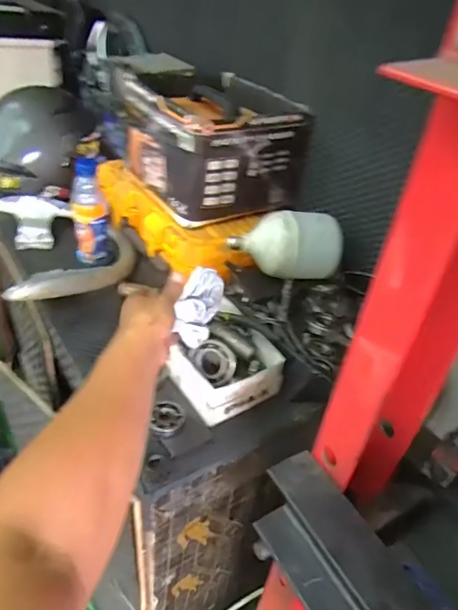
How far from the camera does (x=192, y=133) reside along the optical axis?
2.583 feet

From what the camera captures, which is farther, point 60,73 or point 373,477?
point 60,73

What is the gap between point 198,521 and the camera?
715mm

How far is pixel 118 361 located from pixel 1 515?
17.1 cm

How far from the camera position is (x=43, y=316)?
891 millimetres

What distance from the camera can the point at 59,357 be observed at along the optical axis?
0.844m

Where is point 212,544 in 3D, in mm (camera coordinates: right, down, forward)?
(-29, 415, 809)

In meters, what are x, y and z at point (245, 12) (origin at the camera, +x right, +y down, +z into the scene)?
(0.041, -0.704, 1.125)

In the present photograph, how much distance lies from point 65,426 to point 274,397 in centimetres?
42.0

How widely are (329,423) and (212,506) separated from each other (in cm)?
33.4

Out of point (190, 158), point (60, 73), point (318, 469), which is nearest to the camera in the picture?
point (318, 469)

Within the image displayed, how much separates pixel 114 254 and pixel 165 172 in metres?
0.208

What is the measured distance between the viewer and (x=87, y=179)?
0.871m

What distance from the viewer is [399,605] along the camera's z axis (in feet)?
1.298

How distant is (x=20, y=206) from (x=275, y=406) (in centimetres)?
72.7

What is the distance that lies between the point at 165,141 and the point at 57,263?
38.9cm

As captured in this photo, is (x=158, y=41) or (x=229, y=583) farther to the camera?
(x=158, y=41)

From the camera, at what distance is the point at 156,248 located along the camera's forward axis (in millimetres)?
916

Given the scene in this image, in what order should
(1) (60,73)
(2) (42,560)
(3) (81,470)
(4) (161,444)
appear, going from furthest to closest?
(1) (60,73) → (4) (161,444) → (3) (81,470) → (2) (42,560)

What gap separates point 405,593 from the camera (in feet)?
1.334

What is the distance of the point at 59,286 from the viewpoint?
85.3 cm

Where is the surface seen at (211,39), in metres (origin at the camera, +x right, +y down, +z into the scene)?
(-0.044, -0.662, 1.164)

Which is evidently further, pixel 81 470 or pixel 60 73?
pixel 60 73
